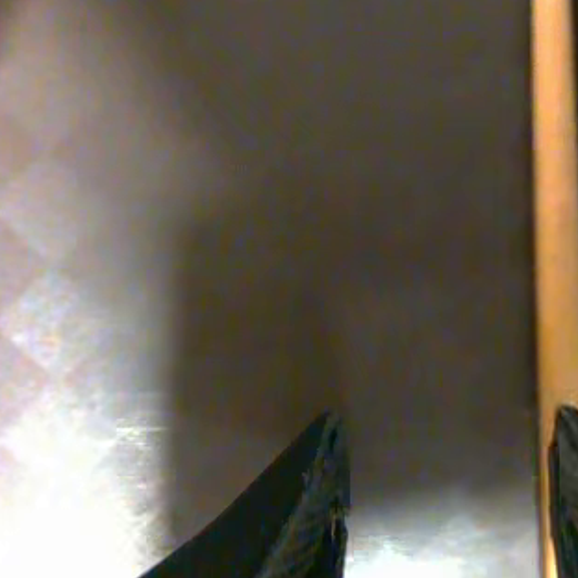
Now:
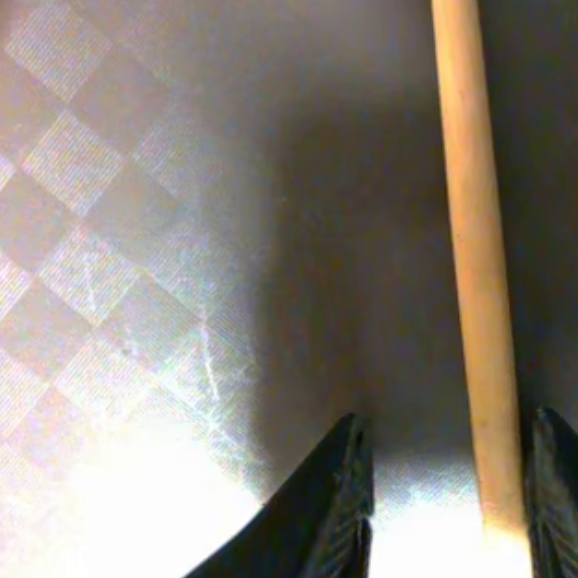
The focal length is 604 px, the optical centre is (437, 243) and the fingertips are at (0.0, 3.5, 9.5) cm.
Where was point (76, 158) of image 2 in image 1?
[54, 203]
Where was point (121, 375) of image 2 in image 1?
[80, 431]
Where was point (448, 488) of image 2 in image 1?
[417, 541]
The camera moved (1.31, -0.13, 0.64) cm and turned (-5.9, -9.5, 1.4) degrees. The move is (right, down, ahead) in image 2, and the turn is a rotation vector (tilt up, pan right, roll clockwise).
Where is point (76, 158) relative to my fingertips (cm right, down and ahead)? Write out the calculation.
Match in image 1: (54, 203)
Lens distortion: small
Without the rotation = (54, 203) rotated by (5.9, 9.5, -1.4) degrees = (177, 153)
Shift in x = 177 − 76 = 101 px
Pixels from centre = 177 − 437 = -260 px
Depth = (focal length × move right − pixels from centre × move ahead) ÷ shift = (604 × 1.31 − (-260) × 0.64) ÷ 101 = (791.24 − (-166.4)) ÷ 101 = 957.64 ÷ 101 = 9.5 cm
Right of the camera = (x − centre x) × depth ÷ focal length = (76 − 437) × 9.5 ÷ 604 = -5.7 cm
Down from the camera = (y − centre y) × depth ÷ focal length = (158 − 243) × 9.5 ÷ 604 = -1.3 cm
Offset = (right, down, depth) − fingertips = (-5.7, -1.3, 9.5) − (0.0, 3.5, 9.5) = (-5.7, -4.8, 0.0) cm
Would the fingertips close on that exact spot? no
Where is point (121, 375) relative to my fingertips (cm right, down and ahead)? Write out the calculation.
Match in image 1: (80, 431)
Lens distortion: small
Without the rotation = (80, 431) rotated by (5.9, 9.5, -1.4) degrees = (214, 360)
Shift in x = 214 − 121 = 93 px
Pixels from centre = 214 − 437 = -223 px
Depth = (focal length × move right − pixels from centre × move ahead) ÷ shift = (604 × 1.31 − (-223) × 0.64) ÷ 93 = (791.24 − (-142.72)) ÷ 93 = 933.96 ÷ 93 = 10.0 cm
Right of the camera = (x − centre x) × depth ÷ focal length = (121 − 437) × 10.0 ÷ 604 = -5.2 cm
Down from the camera = (y − centre y) × depth ÷ focal length = (375 − 243) × 10.0 ÷ 604 = 2.2 cm
Offset = (right, down, depth) − fingertips = (-5.2, 2.2, 10.0) − (0.0, 3.5, 9.5) = (-5.2, -1.3, 0.5) cm
Would the fingertips close on that exact spot? no
